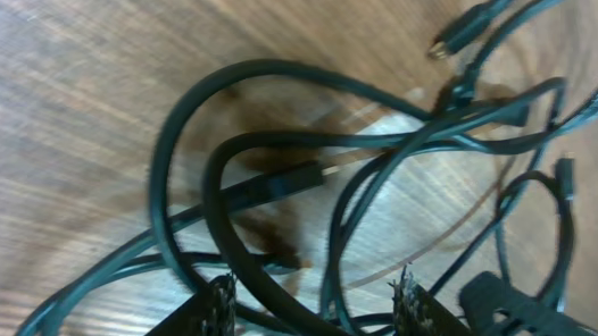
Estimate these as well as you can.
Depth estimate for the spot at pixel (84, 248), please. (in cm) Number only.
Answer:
13.8
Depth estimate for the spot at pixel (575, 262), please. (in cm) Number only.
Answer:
38.6
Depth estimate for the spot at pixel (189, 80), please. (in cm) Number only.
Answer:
12.5
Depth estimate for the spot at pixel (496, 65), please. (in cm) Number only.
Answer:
18.6
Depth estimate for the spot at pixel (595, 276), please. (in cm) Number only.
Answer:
44.6
